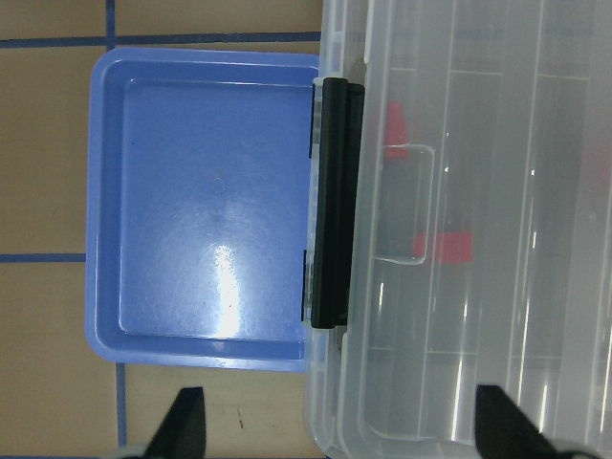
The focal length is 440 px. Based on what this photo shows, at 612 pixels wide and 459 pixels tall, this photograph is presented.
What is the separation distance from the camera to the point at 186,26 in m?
0.478

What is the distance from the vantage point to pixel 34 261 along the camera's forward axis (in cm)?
49.3

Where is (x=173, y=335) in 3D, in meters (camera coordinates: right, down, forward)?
(-0.152, 0.118, 0.492)

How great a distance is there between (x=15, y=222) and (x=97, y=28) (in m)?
0.232

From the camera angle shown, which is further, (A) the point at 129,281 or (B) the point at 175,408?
(A) the point at 129,281

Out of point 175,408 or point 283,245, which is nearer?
point 175,408

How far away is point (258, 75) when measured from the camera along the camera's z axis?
46.4 centimetres

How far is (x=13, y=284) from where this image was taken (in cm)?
49.4

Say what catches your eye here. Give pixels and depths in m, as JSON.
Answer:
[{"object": "tray", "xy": [210, 210], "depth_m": 0.484}]

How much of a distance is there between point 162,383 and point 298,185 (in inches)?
10.60

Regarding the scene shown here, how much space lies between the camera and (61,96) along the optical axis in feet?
1.585

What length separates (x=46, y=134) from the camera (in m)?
0.486

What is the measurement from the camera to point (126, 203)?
0.485 meters

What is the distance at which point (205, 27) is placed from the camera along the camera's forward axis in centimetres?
47.7

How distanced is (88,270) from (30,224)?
0.096 meters

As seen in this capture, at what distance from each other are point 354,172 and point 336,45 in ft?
0.294

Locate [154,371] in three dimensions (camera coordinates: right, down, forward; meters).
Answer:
(-0.174, 0.160, 0.495)
